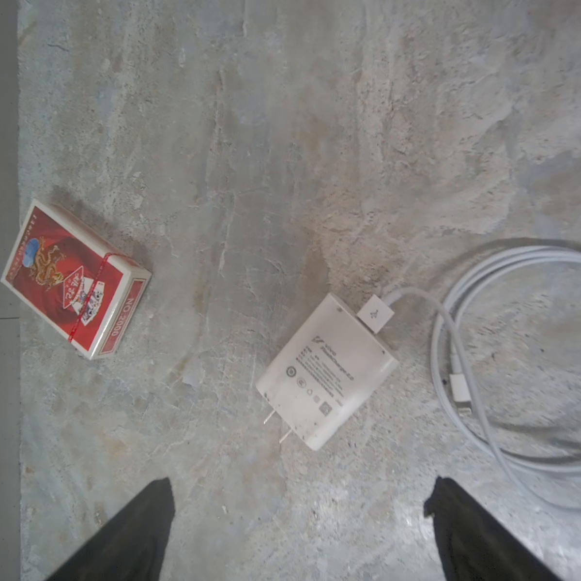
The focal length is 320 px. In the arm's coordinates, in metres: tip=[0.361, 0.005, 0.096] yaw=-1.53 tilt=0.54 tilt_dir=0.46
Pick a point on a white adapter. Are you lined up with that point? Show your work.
White adapter: at (328, 371)
Spot straight below the gripper: (335, 421)
Error right in the image ≈ -0.003 m
Error up in the image ≈ 0.021 m
Image right, in the arm's axes = (cos(yaw), sin(yaw)) = (cos(-1.53), sin(-1.53)) = (0.041, -0.999)
Image up, in the arm's axes = (-sin(yaw), cos(yaw)) = (0.999, 0.041)
Move = error right · image right + error up · image up = -0.003 · (0.041, -0.999) + 0.021 · (0.999, 0.041) = (0.021, 0.004) m
New position = tip + move = (0.361, 0.005) + (0.021, 0.004) = (0.382, 0.009) m
Distance to move = √(0.021² + 0.004²) = 0.021 m
Lined up (within 0.02 m)? 0.021 ≥ 0.02, so no
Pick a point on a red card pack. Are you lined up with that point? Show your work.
Red card pack: at (76, 279)
Spot straight below the gripper: (335, 421)
Error right in the image ≈ -0.158 m
Error up in the image ≈ 0.068 m
Image right, in the arm's axes = (cos(yaw), sin(yaw)) = (cos(-1.53), sin(-1.53)) = (0.041, -0.999)
Image up, in the arm's axes = (-sin(yaw), cos(yaw)) = (0.999, 0.041)
Move = error right · image right + error up · image up = -0.158 · (0.041, -0.999) + 0.068 · (0.999, 0.041) = (0.061, 0.161) m
New position = tip + move = (0.361, 0.005) + (0.061, 0.161) = (0.422, 0.166) m
Distance to move = √(0.061² + 0.161²) = 0.172 m
Lined up (within 0.02 m)? 0.172 ≥ 0.02, so no
